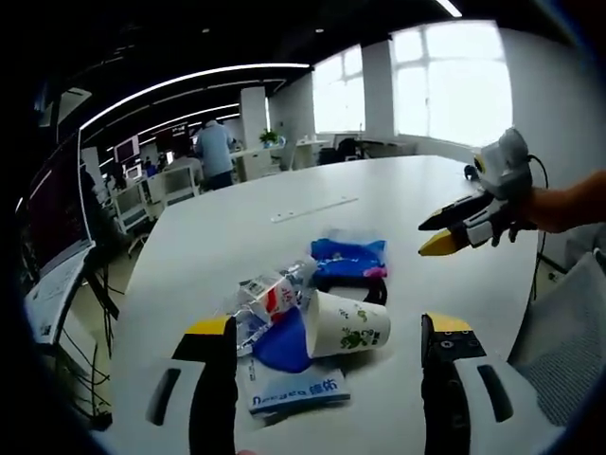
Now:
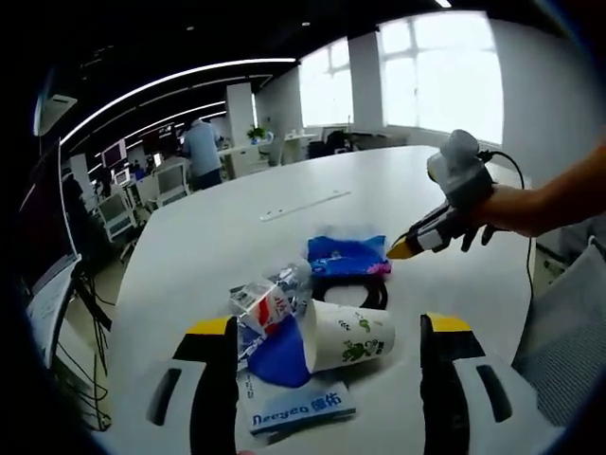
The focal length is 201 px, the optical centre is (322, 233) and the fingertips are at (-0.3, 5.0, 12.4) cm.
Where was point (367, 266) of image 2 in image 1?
[365, 268]
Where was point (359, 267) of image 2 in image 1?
[358, 269]
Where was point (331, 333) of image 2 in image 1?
[332, 320]
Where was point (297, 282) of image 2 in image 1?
[303, 278]
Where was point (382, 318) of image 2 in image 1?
[379, 312]
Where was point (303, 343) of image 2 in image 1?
[305, 333]
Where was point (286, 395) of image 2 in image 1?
[286, 379]
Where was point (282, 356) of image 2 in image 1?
[285, 344]
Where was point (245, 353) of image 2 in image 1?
[250, 338]
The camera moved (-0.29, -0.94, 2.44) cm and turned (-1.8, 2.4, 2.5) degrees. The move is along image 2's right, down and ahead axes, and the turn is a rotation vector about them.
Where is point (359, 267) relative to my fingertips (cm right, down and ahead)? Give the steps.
In image 1: (358, 269)
Lens distortion: small
Corrected for the turn = (358, 269) rotated by (1.8, -2.4, -2.5) degrees = (351, 261)
Shift in x = 351 - 359 = -8 px, too small to triangulate
Estimated depth: about 29.0 cm
Right of the camera: about 5.4 cm
Down from the camera: about 5.1 cm
Offset = (right, down, depth) - fingertips = (5.4, 5.1, 29.0) - (-0.3, 5.0, 12.4) = (5.7, 0.1, 16.6) cm
Between the fingers? no
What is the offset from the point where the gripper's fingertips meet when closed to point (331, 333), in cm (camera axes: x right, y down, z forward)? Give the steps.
In image 1: (332, 320)
Lens distortion: too large to triangulate
Estimated depth: about 15.6 cm
Right of the camera: about 0.8 cm
Down from the camera: about 8.5 cm
Offset = (right, down, depth) - fingertips = (0.8, 8.5, 15.6) - (-0.3, 5.0, 12.4) = (1.1, 3.5, 3.2) cm
Between the fingers? no
